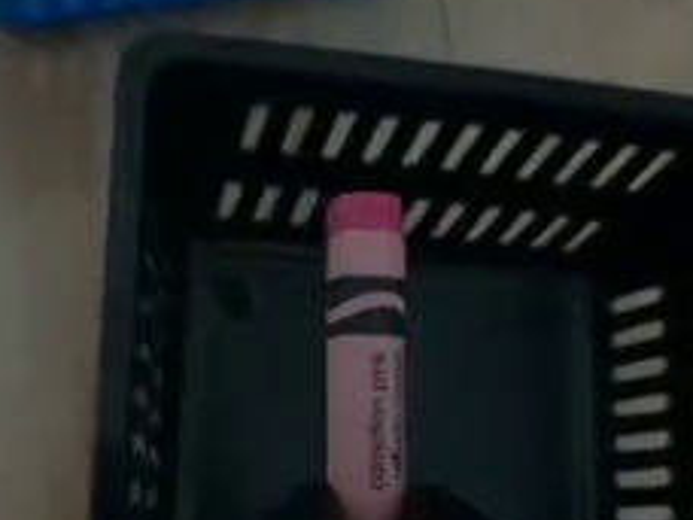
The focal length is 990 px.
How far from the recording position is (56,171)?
0.618ft

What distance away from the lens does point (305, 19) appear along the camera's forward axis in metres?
0.210

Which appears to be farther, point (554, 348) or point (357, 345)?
point (554, 348)

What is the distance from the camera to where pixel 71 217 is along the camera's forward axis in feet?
0.613

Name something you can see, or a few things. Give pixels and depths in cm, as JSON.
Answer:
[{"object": "pink crayon", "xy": [366, 418], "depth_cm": 10.6}]

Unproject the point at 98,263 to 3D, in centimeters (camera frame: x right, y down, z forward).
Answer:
(-4.7, 0.1, 18.6)

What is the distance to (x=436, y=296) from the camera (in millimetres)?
199

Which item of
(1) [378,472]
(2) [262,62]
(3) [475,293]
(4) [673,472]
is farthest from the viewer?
(3) [475,293]

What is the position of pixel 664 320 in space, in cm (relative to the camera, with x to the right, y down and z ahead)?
(5.9, 1.2, 18.8)

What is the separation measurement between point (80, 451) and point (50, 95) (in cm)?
6.9

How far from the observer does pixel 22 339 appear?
0.178 meters

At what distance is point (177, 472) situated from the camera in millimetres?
173

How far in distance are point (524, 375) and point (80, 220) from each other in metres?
0.093

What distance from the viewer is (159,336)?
15.5 cm

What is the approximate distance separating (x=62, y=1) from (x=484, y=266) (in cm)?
9.5

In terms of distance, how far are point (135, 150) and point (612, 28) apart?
0.132m

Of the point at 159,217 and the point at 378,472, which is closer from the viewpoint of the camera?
the point at 378,472

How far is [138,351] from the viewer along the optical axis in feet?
0.443
